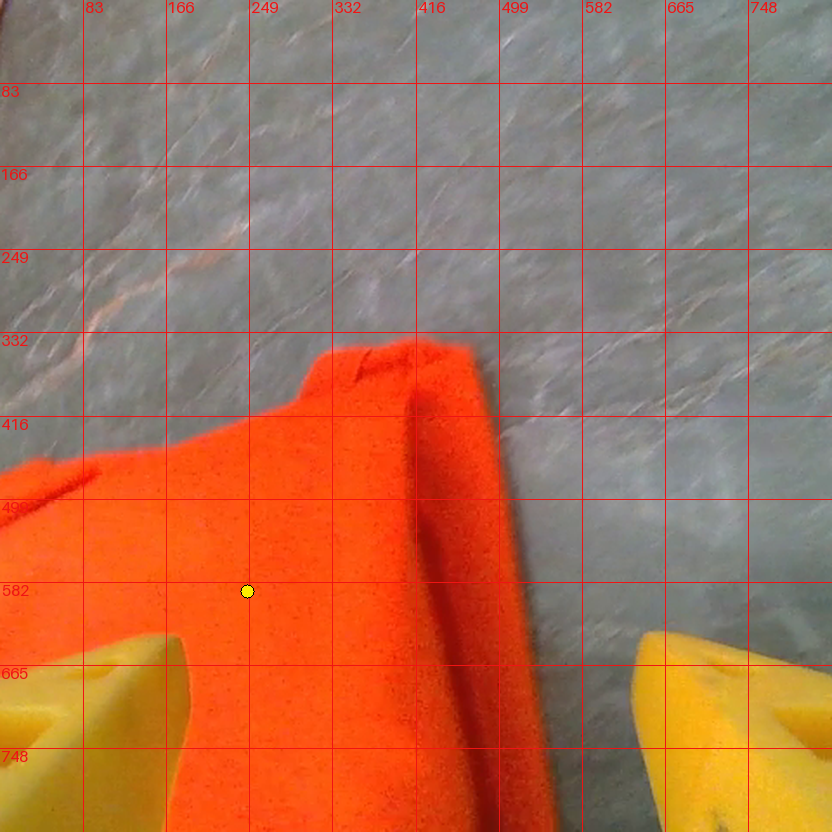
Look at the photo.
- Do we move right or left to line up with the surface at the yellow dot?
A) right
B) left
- B) left
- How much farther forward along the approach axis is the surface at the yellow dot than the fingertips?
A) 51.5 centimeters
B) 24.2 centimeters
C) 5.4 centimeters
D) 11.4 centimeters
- C) 5.4 centimeters
